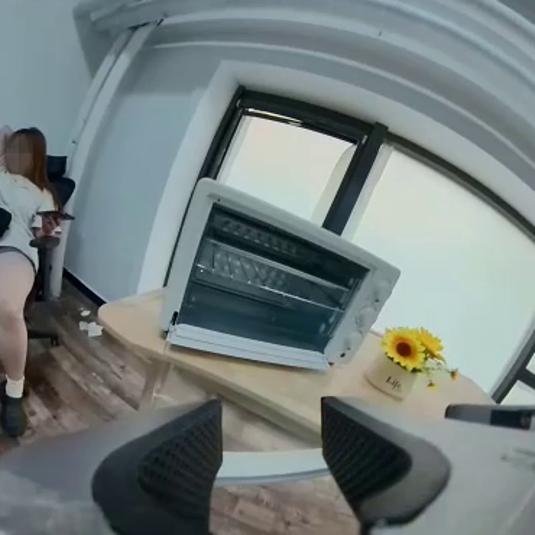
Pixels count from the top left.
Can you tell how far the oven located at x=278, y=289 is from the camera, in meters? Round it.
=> 0.39 meters
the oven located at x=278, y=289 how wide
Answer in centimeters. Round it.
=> 25 centimeters
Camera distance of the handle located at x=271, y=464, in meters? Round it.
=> 0.21 meters
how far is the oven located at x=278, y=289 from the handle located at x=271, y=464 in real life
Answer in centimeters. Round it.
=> 27 centimeters
